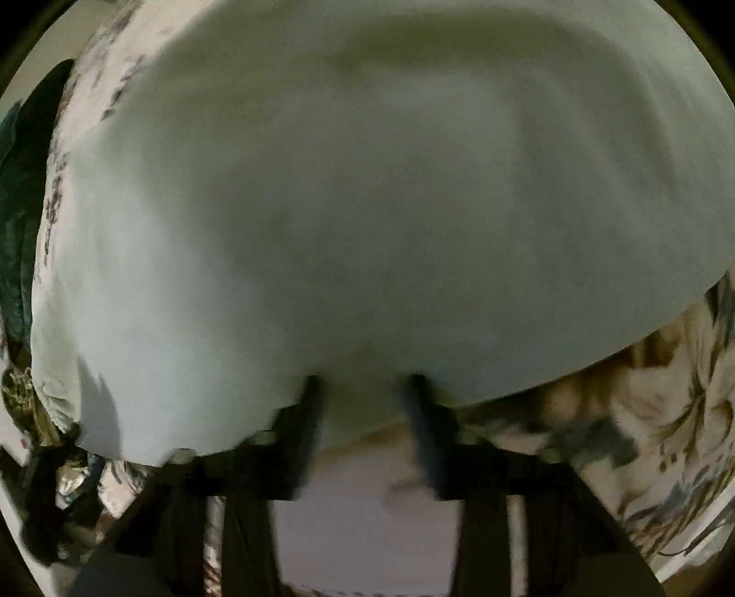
Input: how far is the point @ (368, 207) from the spot at pixel (212, 233) in real life
Report lengths in metres. Answer in a sentence.
Output: They're about 0.065 meters apart.
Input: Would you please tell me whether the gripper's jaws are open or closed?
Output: Open
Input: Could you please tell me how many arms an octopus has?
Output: Eight
Input: Is the spot at pixel (274, 315) in front of the spot at pixel (465, 140), as seen from the camera?
Output: No
Input: Quick one: depth of the point @ (368, 207) (metres)? Tell me briefly.
Output: 0.096 meters or so.
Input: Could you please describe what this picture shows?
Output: A blurry black two-fingered gripper is held over a large piece of plain pale grey-green fabric lying on a floral-patterned cloth, with some darker items at the left edge.
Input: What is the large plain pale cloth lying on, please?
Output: It is lying on a floral-patterned fabric.
